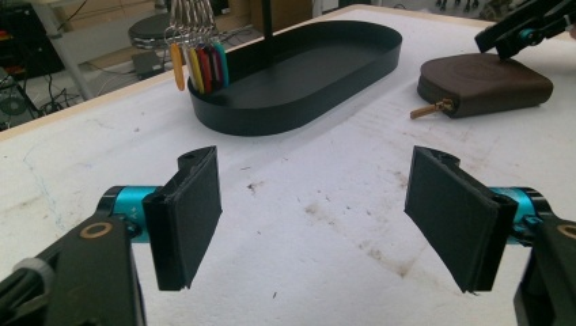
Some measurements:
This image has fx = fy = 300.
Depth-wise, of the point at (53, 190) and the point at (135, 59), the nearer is the point at (53, 190).
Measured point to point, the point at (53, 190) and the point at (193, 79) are 17cm apart.
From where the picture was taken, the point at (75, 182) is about 24cm away.
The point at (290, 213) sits 20cm from the camera.
